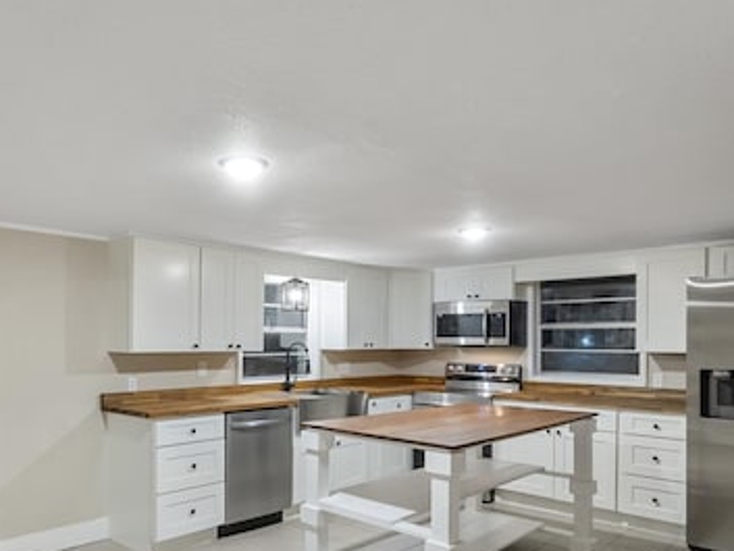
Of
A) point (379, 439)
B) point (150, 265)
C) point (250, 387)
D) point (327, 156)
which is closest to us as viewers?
point (327, 156)

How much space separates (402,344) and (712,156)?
405cm

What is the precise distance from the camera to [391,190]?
310cm

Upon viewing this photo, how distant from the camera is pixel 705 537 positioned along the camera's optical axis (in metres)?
4.07

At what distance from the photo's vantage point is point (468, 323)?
5.92 m

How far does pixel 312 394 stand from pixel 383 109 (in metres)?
3.72

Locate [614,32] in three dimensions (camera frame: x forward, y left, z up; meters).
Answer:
(1.62, -0.60, 0.59)

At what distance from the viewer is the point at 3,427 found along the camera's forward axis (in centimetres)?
359

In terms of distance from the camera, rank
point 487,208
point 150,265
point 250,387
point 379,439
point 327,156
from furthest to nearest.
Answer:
point 250,387
point 150,265
point 487,208
point 379,439
point 327,156

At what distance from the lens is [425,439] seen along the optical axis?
2.86m

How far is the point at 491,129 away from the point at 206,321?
300cm

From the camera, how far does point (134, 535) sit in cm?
381

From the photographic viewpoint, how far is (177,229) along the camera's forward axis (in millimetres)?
4044

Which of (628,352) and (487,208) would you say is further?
(628,352)

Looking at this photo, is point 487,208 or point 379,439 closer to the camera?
point 379,439

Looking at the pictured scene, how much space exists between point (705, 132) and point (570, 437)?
3173mm

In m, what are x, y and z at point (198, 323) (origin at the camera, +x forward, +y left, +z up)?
(4.51, 1.32, -0.38)

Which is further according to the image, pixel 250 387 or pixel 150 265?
pixel 250 387

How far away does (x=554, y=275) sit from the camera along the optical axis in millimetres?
5540

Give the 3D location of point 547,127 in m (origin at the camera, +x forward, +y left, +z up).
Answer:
(2.27, -0.63, 0.52)

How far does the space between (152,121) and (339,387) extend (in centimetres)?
422

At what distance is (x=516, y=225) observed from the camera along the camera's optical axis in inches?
160

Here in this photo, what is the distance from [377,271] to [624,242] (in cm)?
246
